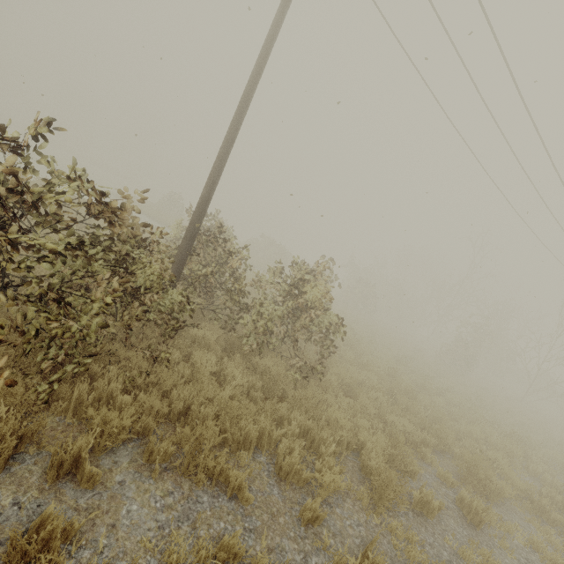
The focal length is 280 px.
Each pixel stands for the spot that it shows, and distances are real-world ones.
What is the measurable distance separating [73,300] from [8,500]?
6.73 feet

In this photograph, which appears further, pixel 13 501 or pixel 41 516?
pixel 13 501

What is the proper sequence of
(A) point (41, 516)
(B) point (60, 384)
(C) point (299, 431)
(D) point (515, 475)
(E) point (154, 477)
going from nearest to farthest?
(A) point (41, 516) → (E) point (154, 477) → (B) point (60, 384) → (C) point (299, 431) → (D) point (515, 475)

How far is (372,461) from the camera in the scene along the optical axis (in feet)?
16.1

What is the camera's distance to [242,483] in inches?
132

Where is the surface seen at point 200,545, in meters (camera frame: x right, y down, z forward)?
(-0.76, 2.46, 2.63)

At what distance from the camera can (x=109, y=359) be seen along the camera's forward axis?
429 centimetres

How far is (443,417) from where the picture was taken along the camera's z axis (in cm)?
894

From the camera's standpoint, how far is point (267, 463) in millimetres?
4105

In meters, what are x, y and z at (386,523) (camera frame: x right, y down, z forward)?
(1.52, 3.51, 4.11)

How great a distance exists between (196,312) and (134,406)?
3.90 m

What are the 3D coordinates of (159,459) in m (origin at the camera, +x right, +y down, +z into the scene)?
(-1.38, 2.00, 3.17)

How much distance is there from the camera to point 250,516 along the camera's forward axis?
3.22 meters

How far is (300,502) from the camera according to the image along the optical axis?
372 cm

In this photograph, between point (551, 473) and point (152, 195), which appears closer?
point (551, 473)

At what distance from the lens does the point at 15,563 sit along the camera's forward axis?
2010mm

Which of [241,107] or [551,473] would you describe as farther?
[551,473]

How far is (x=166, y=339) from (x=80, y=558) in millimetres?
3142

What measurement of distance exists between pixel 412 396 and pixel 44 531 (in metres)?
9.94

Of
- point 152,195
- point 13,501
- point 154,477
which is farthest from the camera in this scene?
point 152,195

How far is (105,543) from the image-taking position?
2389 millimetres
